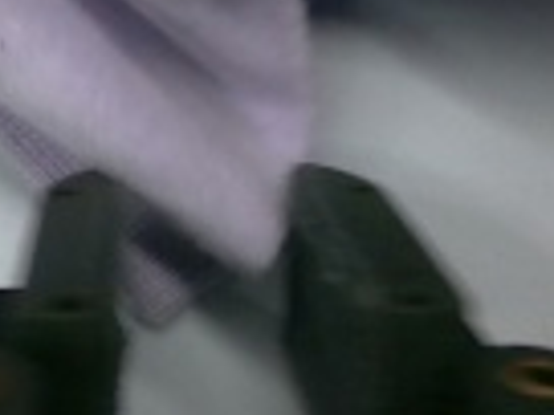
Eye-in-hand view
1. What's the camera's distance to pixel (393, 303)?
Pixel (393, 303) sits about 7.4 cm away.
2. For my depth test, please say which of pixel (433, 132) and pixel (6, 392) is the farther object.
That's pixel (433, 132).
3. Could you tell me how far apart pixel (433, 132) and pixel (103, 201) really are?
I'd say 5.1 cm.
